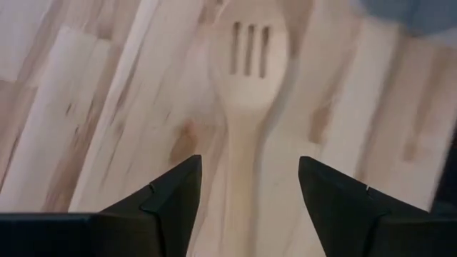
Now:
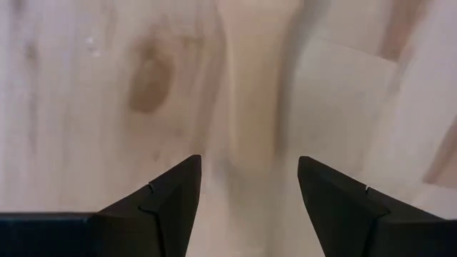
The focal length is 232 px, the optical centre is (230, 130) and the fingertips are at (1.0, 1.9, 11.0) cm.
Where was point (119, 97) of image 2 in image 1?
[164, 155]
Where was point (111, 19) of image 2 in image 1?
[167, 113]
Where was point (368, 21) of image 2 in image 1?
[302, 123]
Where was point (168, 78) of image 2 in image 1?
[193, 145]
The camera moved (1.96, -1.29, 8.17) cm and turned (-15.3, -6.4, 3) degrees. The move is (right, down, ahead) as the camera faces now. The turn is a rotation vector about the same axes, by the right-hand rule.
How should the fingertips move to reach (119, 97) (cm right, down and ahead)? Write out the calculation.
Match in image 1: (164, 155)
Lens distortion: small
Without the rotation = (164, 155) rotated by (15.3, 6.4, -3) degrees = (191, 95)
Disparity in x = 191 - 119 = 72 px
Pixels from centre = 191 - 230 = -39 px
Depth = (focal length × move right - pixels from centre × move ahead) / disparity = (232 × 1.96 - (-39) × 8.17) / 72 = (454.72 - (-318.63)) / 72 = 773.35 / 72 = 10.7 cm
Right of the camera = (x - centre x) × depth / focal length = (119 - 230) × 10.7 / 232 = -5.1 cm
Down from the camera = (y - centre y) × depth / focal length = (97 - 130) × 10.7 / 232 = -1.5 cm
From the fingertips = (right, down, depth) - fingertips = (-5.1, -1.5, 10.7) - (1.0, 1.9, 11.0) = (-6.1, -3.4, -0.3) cm
Is that point where the fingertips would close? no
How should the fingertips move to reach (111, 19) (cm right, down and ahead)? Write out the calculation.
Match in image 1: (167, 113)
Lens distortion: small
Without the rotation = (167, 113) rotated by (15.3, 6.4, -3) degrees = (189, 52)
Disparity in x = 189 - 111 = 78 px
Pixels from centre = 189 - 230 = -41 px
Depth = (focal length × move right - pixels from centre × move ahead) / disparity = (232 × 1.96 - (-41) × 8.17) / 78 = (454.72 - (-334.97)) / 78 = 789.69 / 78 = 10.1 cm
Right of the camera = (x - centre x) × depth / focal length = (111 - 230) × 10.1 / 232 = -5.2 cm
Down from the camera = (y - centre y) × depth / focal length = (19 - 130) × 10.1 / 232 = -4.8 cm
From the fingertips = (right, down, depth) - fingertips = (-5.2, -4.8, 10.1) - (1.0, 1.9, 11.0) = (-6.2, -6.7, -0.9) cm
Is that point where the fingertips would close? no
